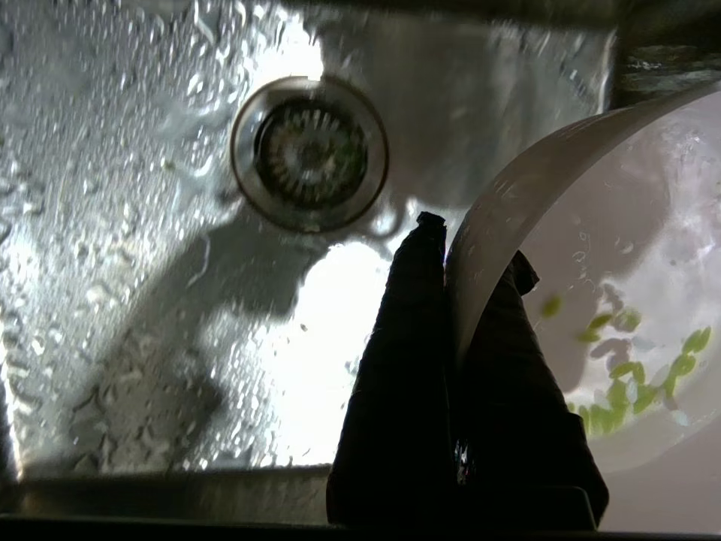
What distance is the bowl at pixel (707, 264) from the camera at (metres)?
0.162 metres.
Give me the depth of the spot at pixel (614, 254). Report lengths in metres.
0.163 metres.
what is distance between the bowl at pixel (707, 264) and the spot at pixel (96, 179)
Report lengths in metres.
0.398 metres.
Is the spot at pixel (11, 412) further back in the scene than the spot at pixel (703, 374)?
Yes.
